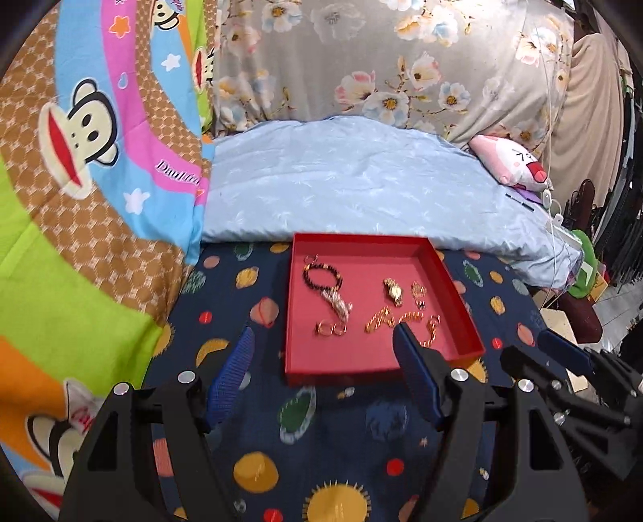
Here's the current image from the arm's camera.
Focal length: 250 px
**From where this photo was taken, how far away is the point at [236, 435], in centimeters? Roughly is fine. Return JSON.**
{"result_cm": 21}

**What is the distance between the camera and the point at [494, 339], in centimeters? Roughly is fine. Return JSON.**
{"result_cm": 31}

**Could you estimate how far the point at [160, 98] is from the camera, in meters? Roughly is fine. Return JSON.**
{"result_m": 0.45}

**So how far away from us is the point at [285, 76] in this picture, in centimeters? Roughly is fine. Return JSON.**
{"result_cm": 85}

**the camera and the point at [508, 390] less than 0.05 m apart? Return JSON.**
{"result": false}

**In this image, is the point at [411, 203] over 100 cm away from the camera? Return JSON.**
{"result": false}

